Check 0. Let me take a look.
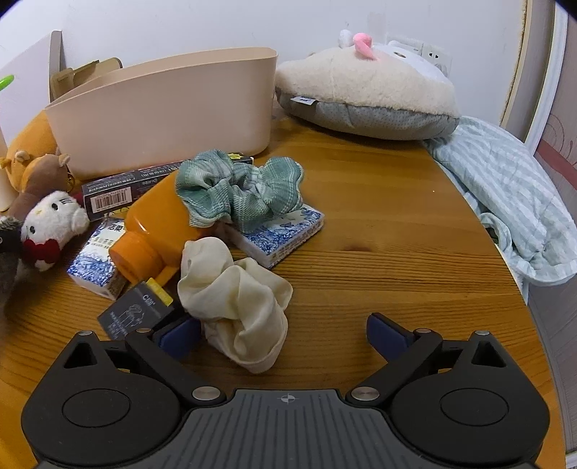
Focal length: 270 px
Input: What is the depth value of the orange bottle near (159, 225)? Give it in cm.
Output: 15.4 cm
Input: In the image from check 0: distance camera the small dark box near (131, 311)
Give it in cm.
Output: 12.5 cm
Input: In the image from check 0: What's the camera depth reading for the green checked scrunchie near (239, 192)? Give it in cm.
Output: 16.5 cm
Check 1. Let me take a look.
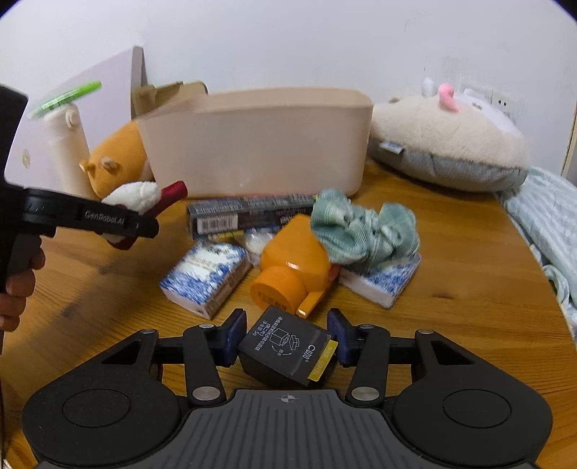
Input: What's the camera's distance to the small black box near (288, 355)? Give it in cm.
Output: 10.3 cm
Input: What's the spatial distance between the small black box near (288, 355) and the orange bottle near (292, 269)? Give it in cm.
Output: 8.2 cm
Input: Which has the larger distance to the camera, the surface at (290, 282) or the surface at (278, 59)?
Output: The surface at (278, 59)
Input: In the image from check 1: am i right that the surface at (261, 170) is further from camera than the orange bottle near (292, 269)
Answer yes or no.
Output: Yes
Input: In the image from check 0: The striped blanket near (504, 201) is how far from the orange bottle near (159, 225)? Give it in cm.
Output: 41.9 cm
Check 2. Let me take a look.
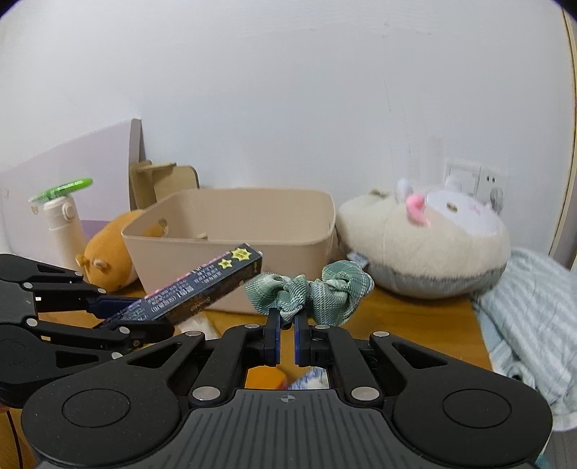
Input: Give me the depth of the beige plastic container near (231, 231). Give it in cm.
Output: 50.0 cm
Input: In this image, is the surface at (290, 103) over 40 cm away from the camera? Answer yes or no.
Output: Yes
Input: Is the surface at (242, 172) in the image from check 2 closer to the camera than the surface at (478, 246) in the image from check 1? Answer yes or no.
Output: No
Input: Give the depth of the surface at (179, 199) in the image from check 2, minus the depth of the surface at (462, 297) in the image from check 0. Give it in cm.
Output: 29.6 cm
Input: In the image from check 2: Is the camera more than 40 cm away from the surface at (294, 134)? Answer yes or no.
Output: Yes
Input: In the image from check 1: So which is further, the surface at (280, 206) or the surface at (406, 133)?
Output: The surface at (406, 133)
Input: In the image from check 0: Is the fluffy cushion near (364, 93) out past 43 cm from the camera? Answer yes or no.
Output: No
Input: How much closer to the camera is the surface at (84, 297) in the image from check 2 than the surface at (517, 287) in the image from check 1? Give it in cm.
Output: 3.6 cm
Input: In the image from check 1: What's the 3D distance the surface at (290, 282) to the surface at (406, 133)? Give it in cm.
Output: 27.0 cm
